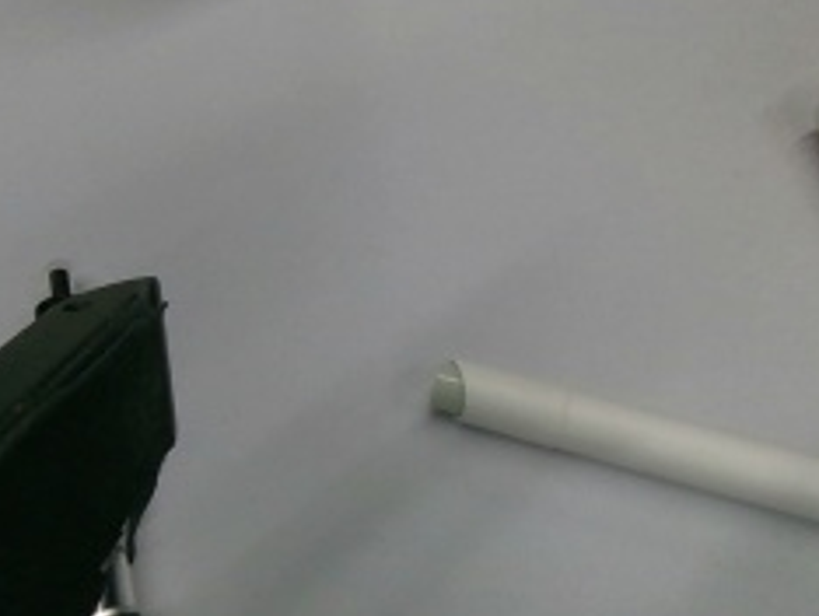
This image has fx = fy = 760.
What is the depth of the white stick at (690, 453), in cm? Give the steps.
Actual span ≈ 1.2 cm
Opposite edges: (683, 481), (698, 427)
Apparent span = √((698 − 683)² + (481 − 427)²) = 56 px
Depth = focal length × actual span ÷ apparent span = 760 × 1.2 ÷ 56 = 16.3 cm
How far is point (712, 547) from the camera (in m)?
0.158
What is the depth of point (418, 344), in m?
0.177
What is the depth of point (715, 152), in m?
0.215
